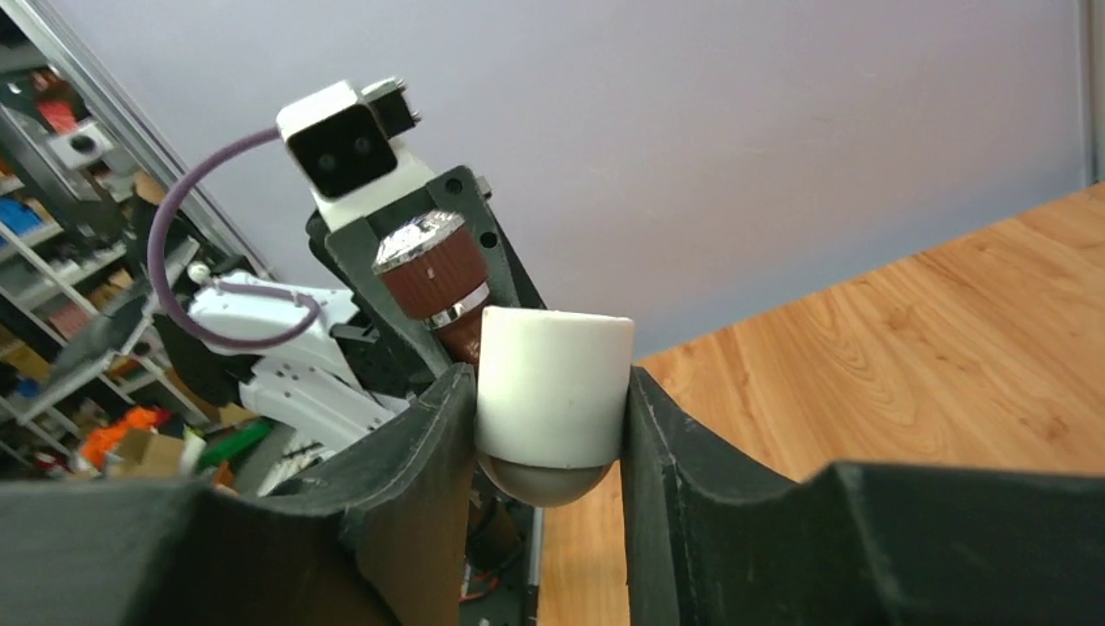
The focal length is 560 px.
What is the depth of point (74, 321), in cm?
354.9
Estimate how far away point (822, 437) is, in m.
0.53
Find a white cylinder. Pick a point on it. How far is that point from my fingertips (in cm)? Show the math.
Where the fingertips would meet: pixel (524, 377), depth ≈ 14.9 cm
White cylinder: pixel (554, 352), depth ≈ 10.8 cm
Ahead = object depth - fingertip depth = 10.8 - 14.9 = -4.1 cm
Right of the fingertips ≈ 0.7 cm
Down from the fingertips ≈ -1.0 cm
Distance = √(ahead² + right² + down²) = √((-4.1)² + 0.7² + (-1.0)²) = 4.3 cm
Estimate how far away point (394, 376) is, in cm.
37.4
